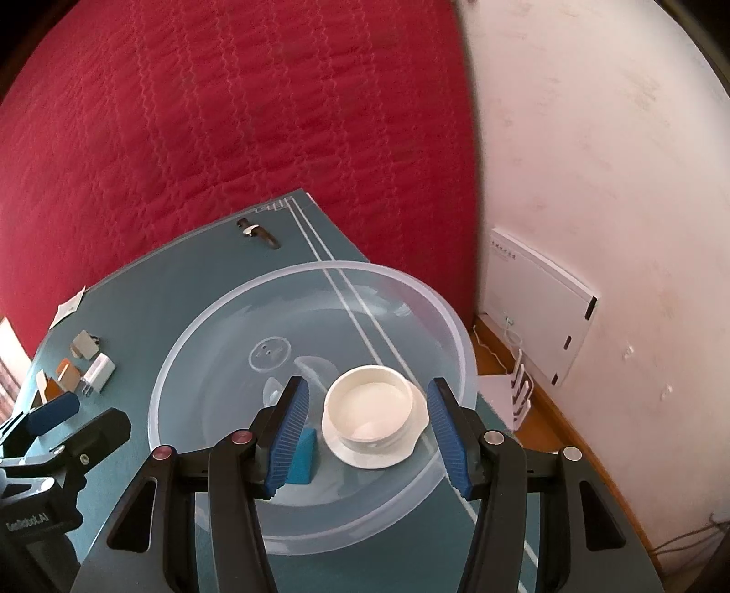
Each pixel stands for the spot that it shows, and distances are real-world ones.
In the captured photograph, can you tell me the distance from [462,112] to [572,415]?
923 millimetres

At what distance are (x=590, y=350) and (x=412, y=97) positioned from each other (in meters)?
0.766

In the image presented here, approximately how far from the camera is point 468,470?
65 millimetres

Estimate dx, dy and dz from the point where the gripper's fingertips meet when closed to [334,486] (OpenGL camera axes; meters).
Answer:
(-0.018, -0.064, -0.007)

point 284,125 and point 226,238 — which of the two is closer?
point 226,238

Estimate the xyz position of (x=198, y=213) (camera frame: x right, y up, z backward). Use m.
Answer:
(-0.379, 0.220, -0.538)

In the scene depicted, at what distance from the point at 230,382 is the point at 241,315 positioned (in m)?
0.064

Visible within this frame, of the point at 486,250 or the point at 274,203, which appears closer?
the point at 274,203

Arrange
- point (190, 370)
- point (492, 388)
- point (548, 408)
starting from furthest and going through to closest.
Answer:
1. point (492, 388)
2. point (548, 408)
3. point (190, 370)

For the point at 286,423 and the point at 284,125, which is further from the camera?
the point at 284,125

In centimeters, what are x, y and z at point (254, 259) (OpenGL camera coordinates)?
(-15.1, 6.8, -36.3)

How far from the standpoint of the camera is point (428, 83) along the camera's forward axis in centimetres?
52.5

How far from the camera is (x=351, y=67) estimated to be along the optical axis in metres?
0.458

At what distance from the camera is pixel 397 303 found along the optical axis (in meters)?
0.228

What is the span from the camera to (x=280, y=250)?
369 mm

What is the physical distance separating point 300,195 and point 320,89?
254 mm

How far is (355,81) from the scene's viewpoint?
482 mm

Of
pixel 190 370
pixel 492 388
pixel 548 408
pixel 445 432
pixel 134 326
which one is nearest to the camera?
pixel 445 432

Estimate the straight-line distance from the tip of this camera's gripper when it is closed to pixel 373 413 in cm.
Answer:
3.1

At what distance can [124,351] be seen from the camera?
258mm

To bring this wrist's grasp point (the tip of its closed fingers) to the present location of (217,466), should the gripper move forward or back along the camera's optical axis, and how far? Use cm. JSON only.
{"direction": "back", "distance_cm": 6.8}

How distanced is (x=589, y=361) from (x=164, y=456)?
80.5 cm

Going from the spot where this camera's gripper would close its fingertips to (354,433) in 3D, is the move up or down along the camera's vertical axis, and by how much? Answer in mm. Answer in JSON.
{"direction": "down", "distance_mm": 30}

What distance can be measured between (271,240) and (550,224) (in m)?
0.628

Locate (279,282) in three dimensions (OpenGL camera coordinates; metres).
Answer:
(-0.078, 0.025, -0.250)

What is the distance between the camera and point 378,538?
0.368 feet

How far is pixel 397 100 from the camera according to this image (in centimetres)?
53.4
